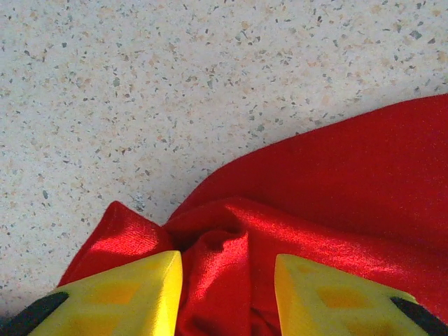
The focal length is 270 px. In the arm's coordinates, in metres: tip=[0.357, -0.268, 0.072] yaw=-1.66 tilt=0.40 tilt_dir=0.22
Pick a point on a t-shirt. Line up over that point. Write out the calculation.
T-shirt: at (350, 182)
Going straight down, the gripper lands at: (241, 219)
Error right in the image ≈ 0.051 m
Error up in the image ≈ 0.025 m
Image right, in the arm's axes = (cos(yaw), sin(yaw)) = (cos(-1.66), sin(-1.66)) = (-0.089, -0.996)
Image up, in the arm's axes = (-sin(yaw), cos(yaw)) = (0.996, -0.089)
Move = error right · image right + error up · image up = 0.051 · (-0.089, -0.996) + 0.025 · (0.996, -0.089) = (0.020, -0.053) m
New position = tip + move = (0.357, -0.268) + (0.020, -0.053) = (0.377, -0.321) m
Distance to move = √(0.020² + (-0.053)²) = 0.057 m
Lined up to begin with (within 0.02 m)? 0.057 ≥ 0.02, so no
